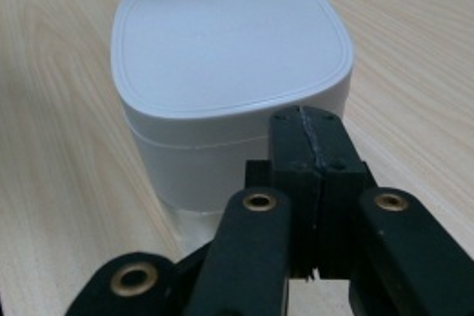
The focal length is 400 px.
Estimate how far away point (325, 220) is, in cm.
7.7
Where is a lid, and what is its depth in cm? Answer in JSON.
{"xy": [231, 39], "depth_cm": 11.2}
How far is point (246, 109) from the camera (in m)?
0.090
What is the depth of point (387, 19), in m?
0.333
